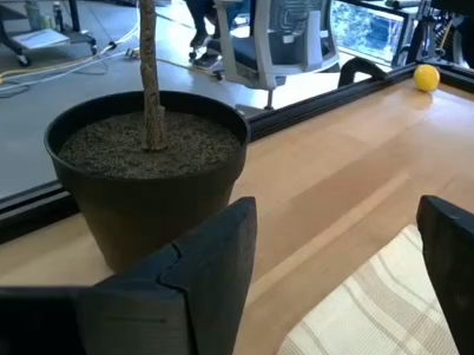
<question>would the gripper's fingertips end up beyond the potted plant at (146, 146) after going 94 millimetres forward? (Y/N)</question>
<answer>N</answer>
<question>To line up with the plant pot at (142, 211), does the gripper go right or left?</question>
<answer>Left</answer>
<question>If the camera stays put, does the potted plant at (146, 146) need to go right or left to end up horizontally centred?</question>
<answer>Right</answer>
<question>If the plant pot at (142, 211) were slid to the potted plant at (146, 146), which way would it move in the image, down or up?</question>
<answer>Up</answer>
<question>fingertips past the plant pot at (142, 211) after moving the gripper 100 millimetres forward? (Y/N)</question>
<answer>Y</answer>
